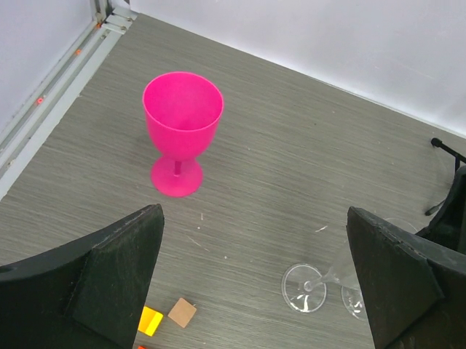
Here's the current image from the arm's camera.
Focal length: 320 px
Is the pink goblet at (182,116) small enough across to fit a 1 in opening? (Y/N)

N.

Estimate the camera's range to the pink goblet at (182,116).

Somewhere near 15.6 in.

